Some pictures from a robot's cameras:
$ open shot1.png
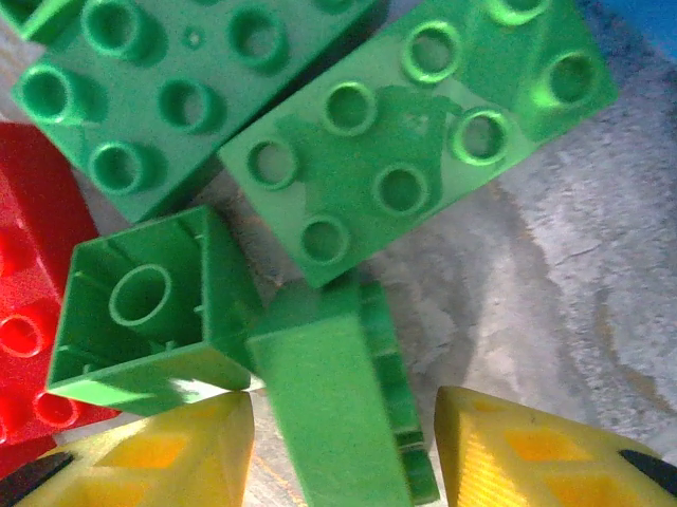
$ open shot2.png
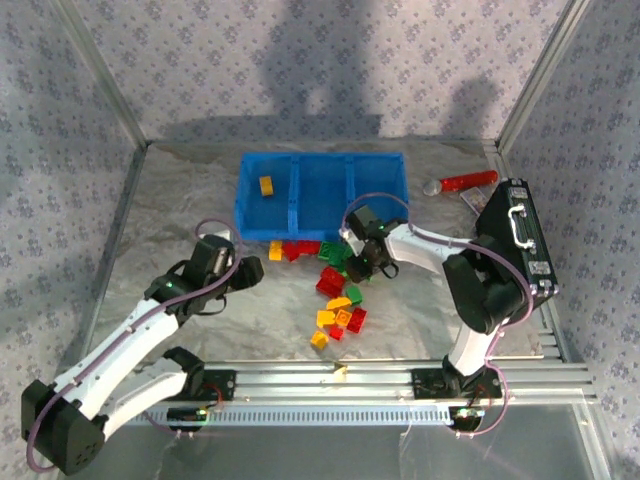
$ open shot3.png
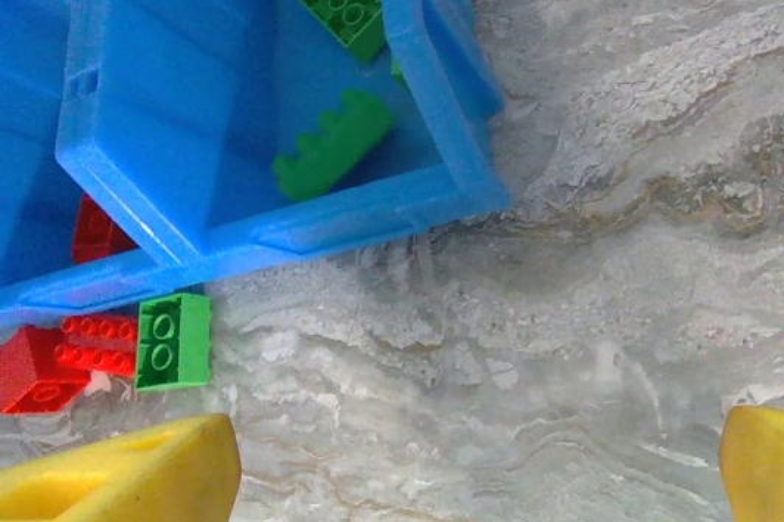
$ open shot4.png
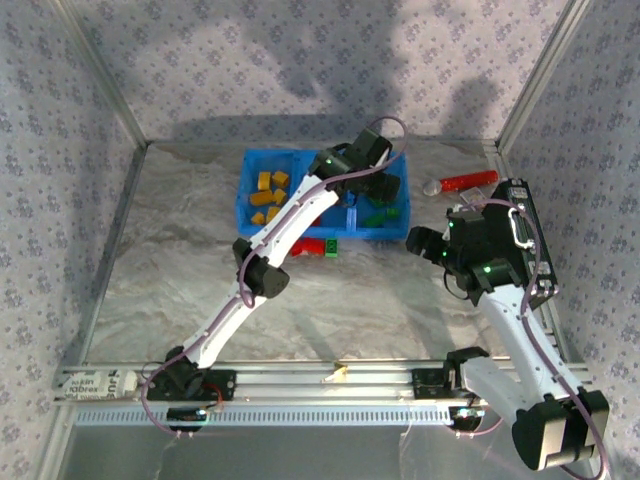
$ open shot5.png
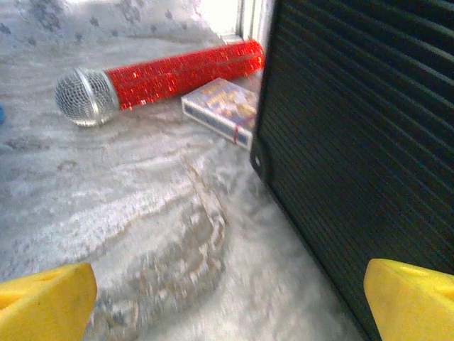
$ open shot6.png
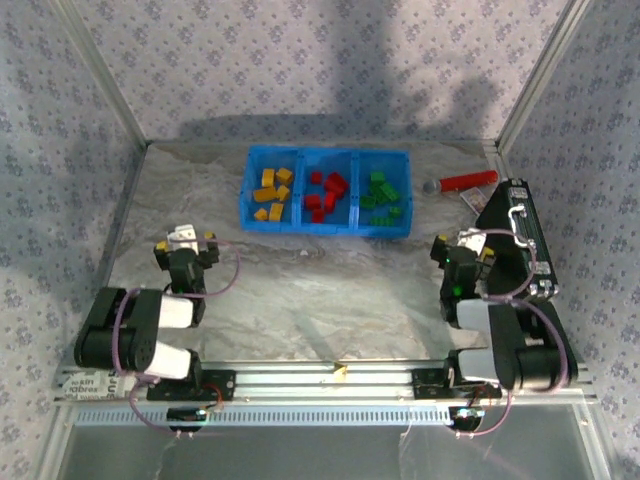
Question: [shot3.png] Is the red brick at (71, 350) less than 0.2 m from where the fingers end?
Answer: No

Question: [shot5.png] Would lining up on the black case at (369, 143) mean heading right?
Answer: Yes

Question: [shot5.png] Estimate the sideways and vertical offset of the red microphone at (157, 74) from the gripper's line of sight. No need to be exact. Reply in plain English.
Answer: That's 0.07 m to the left and 0.04 m up.

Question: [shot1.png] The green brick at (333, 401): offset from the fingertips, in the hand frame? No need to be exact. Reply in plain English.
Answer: 0.00 m to the left, 0.02 m up and 0.02 m back.

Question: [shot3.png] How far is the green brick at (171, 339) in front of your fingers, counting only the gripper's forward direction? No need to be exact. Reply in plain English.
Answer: 0.18 m in the pointing direction.

